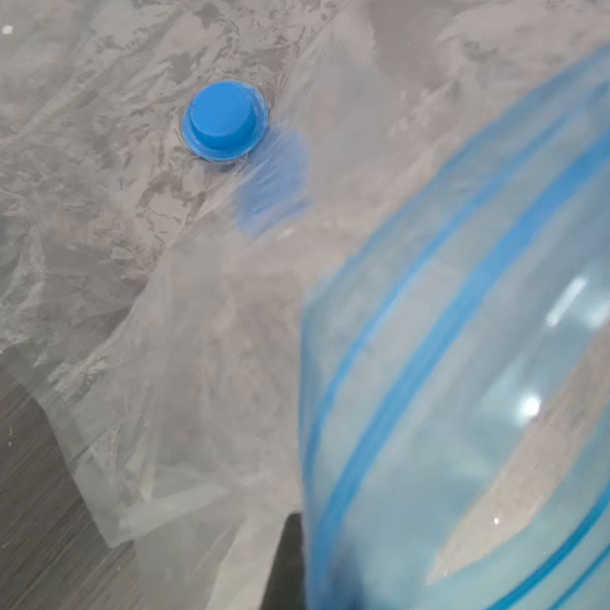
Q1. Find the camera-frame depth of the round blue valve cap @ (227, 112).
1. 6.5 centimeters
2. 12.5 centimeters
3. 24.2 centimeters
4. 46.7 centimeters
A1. 3

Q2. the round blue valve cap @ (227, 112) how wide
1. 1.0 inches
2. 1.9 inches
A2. 2

